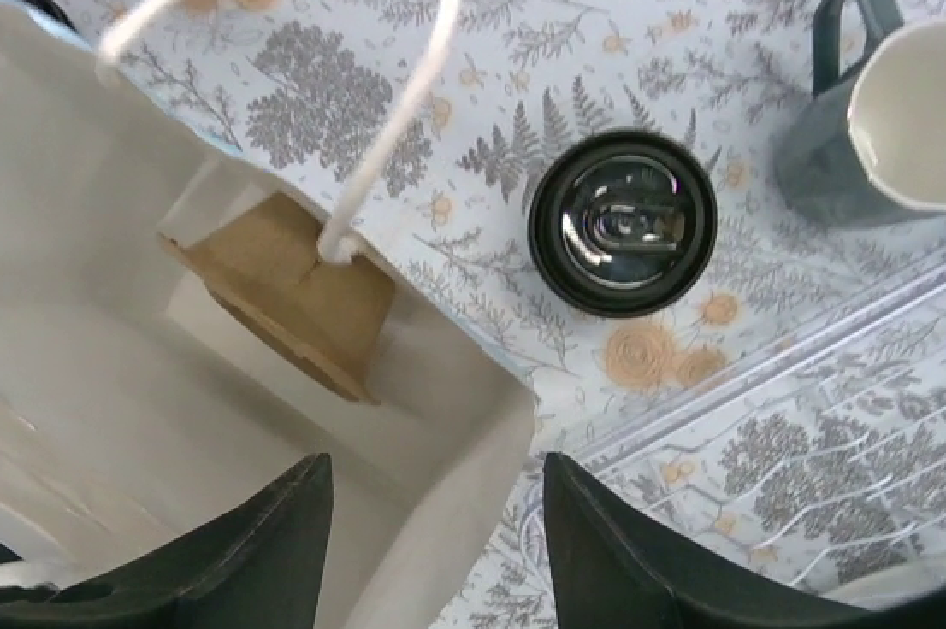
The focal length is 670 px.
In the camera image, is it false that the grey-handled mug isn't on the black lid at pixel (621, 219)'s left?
no
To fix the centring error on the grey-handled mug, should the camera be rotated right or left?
right
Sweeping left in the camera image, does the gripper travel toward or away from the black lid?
away from
